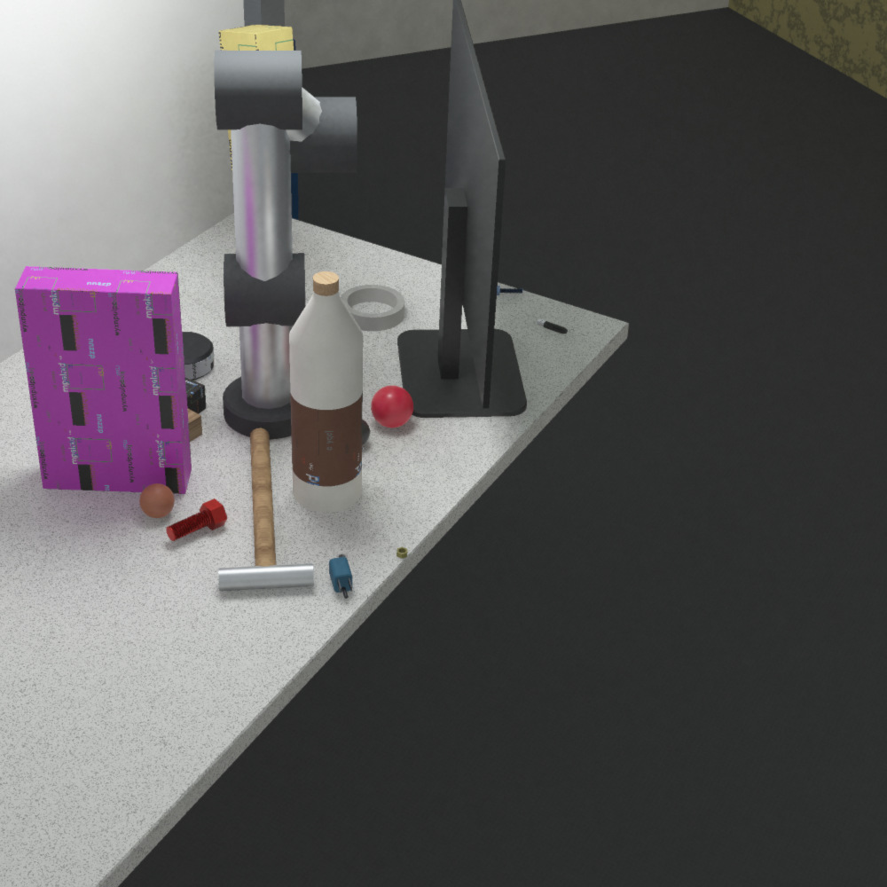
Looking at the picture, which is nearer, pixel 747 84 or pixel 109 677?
pixel 109 677

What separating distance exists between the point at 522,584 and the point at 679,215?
5.651ft

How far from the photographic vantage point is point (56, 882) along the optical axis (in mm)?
1456

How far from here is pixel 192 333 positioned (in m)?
2.20

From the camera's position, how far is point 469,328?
203.6cm

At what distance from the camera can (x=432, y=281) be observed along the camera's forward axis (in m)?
2.42

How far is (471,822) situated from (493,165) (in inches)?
49.18

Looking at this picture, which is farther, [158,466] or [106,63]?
[106,63]

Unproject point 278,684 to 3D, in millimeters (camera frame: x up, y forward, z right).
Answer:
(-263, 1681, -181)

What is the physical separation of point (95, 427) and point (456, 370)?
0.53 metres

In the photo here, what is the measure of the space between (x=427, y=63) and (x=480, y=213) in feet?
11.62

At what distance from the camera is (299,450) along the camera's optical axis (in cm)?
189.4

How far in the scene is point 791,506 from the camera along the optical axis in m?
3.31

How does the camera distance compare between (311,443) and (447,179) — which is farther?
(447,179)

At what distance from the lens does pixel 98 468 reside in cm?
192.8

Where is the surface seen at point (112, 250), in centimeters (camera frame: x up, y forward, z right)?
(29.2, 232.5, -50.1)

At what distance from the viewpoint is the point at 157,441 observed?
1.90m
